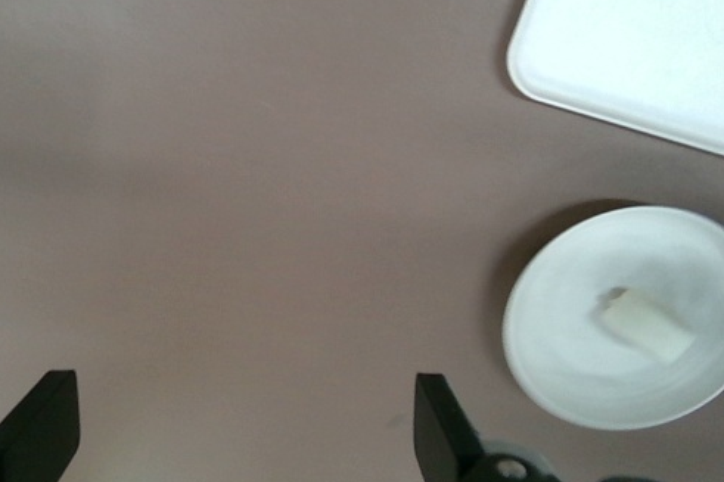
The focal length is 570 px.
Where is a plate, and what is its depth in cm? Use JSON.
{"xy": [572, 347], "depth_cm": 49.2}
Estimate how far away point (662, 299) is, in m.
0.47
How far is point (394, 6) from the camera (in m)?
0.44
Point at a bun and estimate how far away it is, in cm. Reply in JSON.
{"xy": [649, 323], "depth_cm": 45.0}
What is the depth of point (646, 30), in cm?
42.6
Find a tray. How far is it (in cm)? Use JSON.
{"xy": [646, 36], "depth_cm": 42.7}
